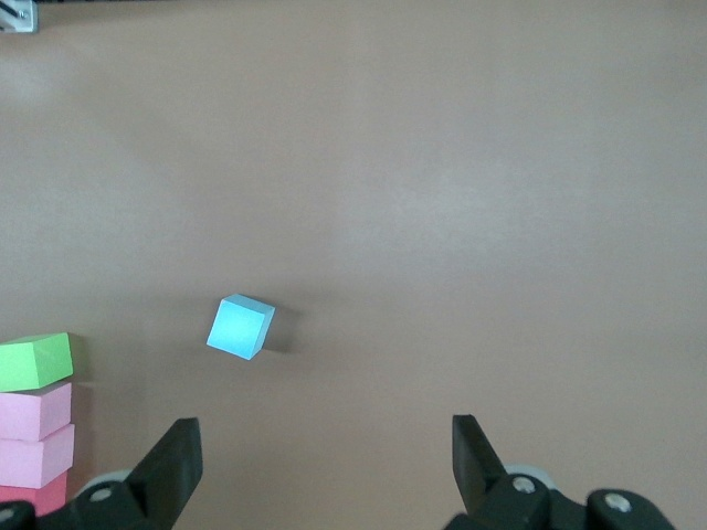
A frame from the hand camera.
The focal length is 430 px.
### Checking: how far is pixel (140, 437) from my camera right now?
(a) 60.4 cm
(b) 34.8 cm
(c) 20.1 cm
(a)

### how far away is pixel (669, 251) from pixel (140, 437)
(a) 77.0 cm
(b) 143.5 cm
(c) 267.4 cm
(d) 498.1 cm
(a)

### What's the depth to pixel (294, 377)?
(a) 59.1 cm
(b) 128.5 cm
(a)

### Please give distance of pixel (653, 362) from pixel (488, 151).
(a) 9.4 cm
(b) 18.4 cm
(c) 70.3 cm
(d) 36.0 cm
(d)

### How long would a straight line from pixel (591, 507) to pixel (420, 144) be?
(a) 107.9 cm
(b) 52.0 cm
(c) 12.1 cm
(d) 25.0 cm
(b)

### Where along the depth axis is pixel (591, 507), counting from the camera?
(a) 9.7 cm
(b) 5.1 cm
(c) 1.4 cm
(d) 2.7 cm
(a)

